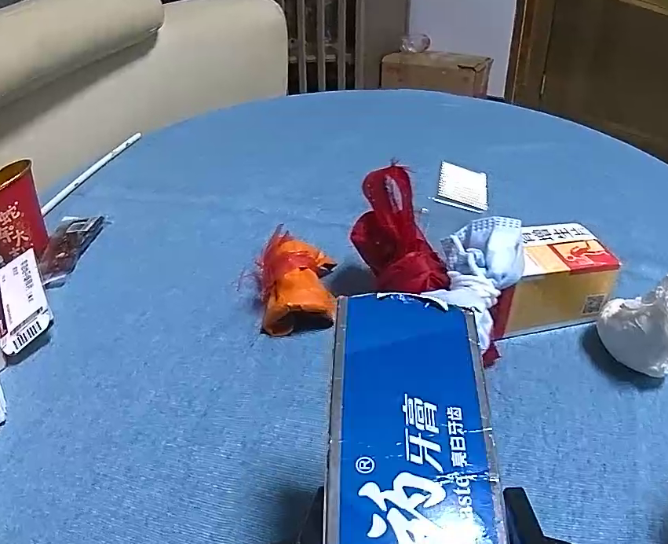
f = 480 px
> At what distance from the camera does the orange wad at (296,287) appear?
About 274 mm.
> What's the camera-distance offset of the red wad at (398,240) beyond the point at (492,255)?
About 43 mm.
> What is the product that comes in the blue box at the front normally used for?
Cleaning teeth
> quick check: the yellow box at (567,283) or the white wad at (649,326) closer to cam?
The white wad.
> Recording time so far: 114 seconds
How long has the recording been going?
114 seconds
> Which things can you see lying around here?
Boxes, an orange bundle, red mesh, a red can, a white stick, crumpled white material
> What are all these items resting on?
A round table with a blue cloth
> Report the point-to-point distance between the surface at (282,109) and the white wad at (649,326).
About 565 mm.
